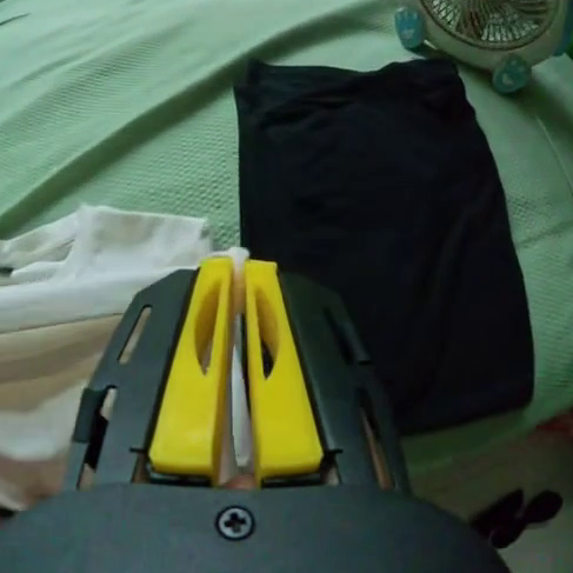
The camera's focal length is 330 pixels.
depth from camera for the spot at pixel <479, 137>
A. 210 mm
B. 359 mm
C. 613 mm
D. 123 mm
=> B. 359 mm
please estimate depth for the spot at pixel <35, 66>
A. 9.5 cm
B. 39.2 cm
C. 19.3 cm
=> B. 39.2 cm
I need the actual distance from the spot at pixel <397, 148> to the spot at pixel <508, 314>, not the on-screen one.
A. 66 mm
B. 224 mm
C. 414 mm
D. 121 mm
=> B. 224 mm
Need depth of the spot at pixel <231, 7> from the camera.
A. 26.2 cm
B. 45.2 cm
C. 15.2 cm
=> B. 45.2 cm
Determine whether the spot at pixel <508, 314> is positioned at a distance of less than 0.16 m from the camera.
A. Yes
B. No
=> B. No
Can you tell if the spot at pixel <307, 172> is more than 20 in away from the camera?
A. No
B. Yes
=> A. No
